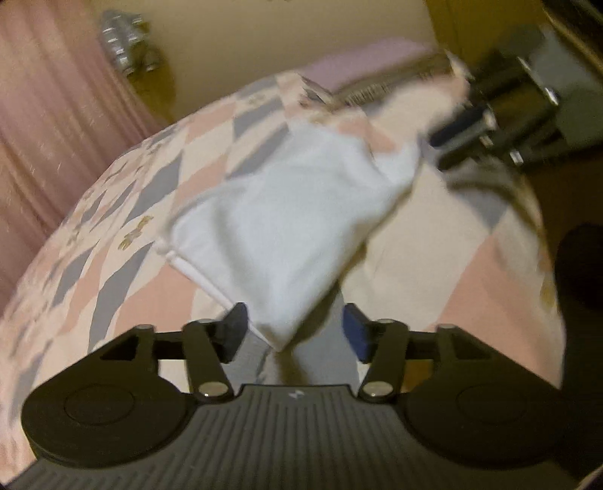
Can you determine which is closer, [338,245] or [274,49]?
[338,245]

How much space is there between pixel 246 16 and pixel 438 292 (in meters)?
1.982

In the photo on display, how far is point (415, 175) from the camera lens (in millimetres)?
235

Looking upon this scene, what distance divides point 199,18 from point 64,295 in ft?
6.470

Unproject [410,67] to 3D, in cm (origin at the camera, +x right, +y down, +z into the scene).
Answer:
(19.2, -29.1, 38.1)

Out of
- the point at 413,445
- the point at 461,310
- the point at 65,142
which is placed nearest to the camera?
the point at 413,445

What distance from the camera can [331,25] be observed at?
4.342 feet

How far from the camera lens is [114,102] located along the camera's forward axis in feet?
5.135

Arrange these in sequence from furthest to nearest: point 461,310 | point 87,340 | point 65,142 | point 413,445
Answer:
point 65,142 > point 87,340 > point 461,310 > point 413,445

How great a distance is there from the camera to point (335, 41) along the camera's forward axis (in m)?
1.398

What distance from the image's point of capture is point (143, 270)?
29.9cm

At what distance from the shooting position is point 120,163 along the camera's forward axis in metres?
1.084

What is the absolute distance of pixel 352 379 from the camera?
13.7 cm

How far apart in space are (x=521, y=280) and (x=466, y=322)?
44 mm

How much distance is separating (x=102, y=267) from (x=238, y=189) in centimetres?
28.6

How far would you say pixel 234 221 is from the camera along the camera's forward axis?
0.255m

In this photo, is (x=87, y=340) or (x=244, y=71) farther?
(x=244, y=71)

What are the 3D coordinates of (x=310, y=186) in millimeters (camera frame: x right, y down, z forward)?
(13, -52, 266)

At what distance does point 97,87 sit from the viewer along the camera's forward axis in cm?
141.8

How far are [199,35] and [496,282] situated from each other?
2201 mm

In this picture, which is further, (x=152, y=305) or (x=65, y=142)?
(x=65, y=142)

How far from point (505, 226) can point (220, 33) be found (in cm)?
206.8

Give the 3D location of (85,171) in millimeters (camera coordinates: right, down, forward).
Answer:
(-1385, -451, 1430)
